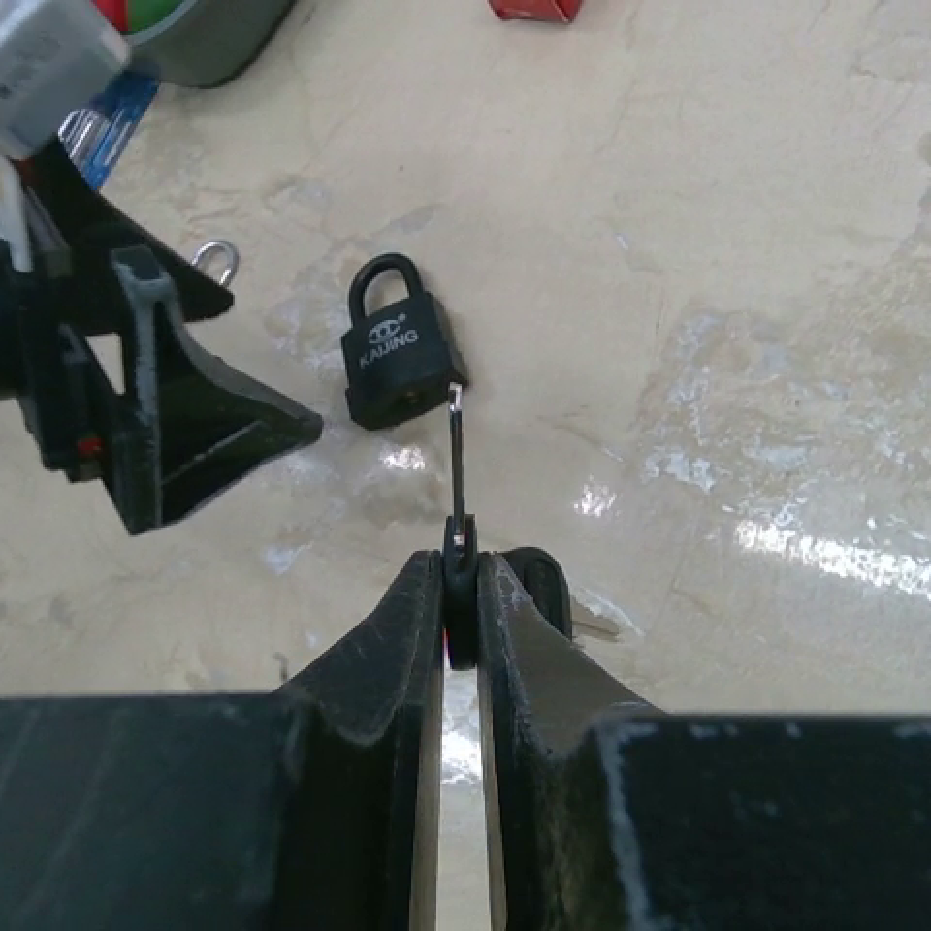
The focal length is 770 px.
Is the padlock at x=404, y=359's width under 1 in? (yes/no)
no
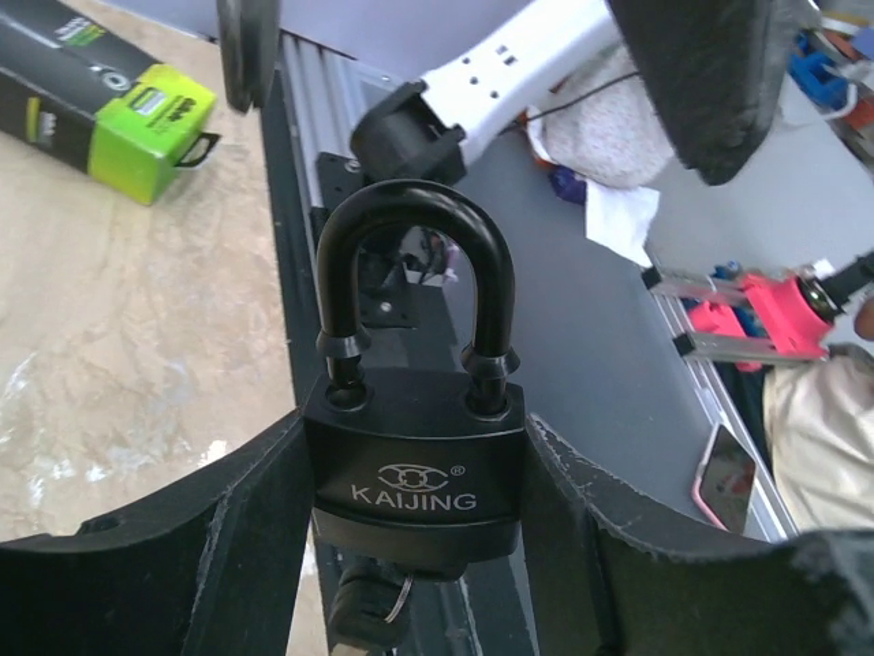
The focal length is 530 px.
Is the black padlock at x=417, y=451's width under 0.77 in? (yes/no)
no
